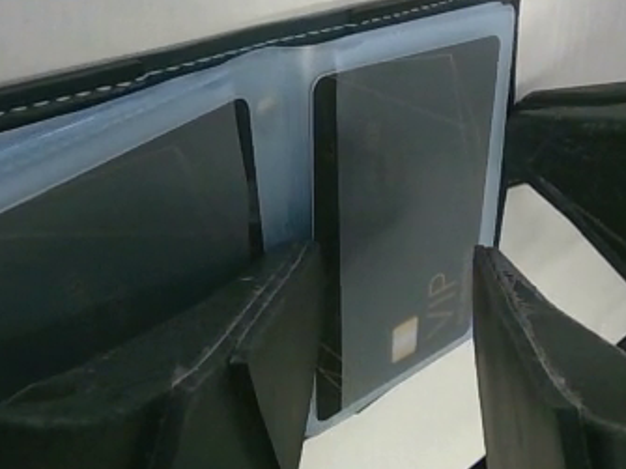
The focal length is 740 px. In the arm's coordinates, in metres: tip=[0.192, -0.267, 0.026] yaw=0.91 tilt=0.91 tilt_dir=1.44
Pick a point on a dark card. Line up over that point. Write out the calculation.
Dark card: at (408, 185)
Going straight down, the gripper lands at: (347, 232)
Offset right in the picture ~ 0.017 m
Offset up in the picture ~ 0.004 m
Picture right, in the arm's axes = (cos(yaw), sin(yaw)) = (cos(0.91), sin(0.91)) = (0.614, 0.790)
Picture up, in the arm's axes = (-sin(yaw), cos(yaw)) = (-0.790, 0.614)
Move = offset right * picture right + offset up * picture up = 0.017 * (0.614, 0.790) + 0.004 * (-0.790, 0.614) = (0.007, 0.016) m
Target = tip + move = (0.192, -0.267) + (0.007, 0.016) = (0.199, -0.251) m
Length of the move = sqrt(0.007**2 + 0.016**2) = 0.017 m
Lined up before the move (within 0.02 m)? 0.017 < 0.02, so yes
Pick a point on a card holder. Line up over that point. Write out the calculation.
Card holder: at (184, 64)
Going straight down, the gripper lands at: (347, 232)
Offset right in the picture ~ -0.029 m
Offset up in the picture ~ 0.044 m
Picture right, in the arm's axes = (cos(yaw), sin(yaw)) = (cos(0.91), sin(0.91)) = (0.614, 0.790)
Picture up, in the arm's axes = (-sin(yaw), cos(yaw)) = (-0.790, 0.614)
Move = offset right * picture right + offset up * picture up = -0.029 * (0.614, 0.790) + 0.044 * (-0.790, 0.614) = (-0.053, 0.004) m
Target = tip + move = (0.192, -0.267) + (-0.053, 0.004) = (0.139, -0.263) m
Length of the move = sqrt((-0.053)**2 + 0.004**2) = 0.053 m
Lined up before the move (within 0.02 m)? 0.053 >= 0.02, so no
